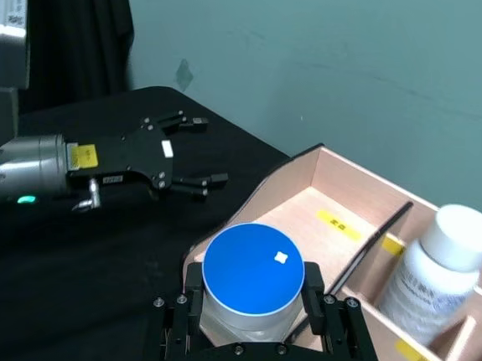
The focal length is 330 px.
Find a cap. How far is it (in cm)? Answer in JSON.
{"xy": [460, 239], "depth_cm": 18.7}
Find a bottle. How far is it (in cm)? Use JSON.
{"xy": [436, 275], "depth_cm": 20.0}
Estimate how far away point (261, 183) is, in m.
0.314
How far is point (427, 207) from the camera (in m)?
0.295
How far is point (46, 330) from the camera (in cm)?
31.0
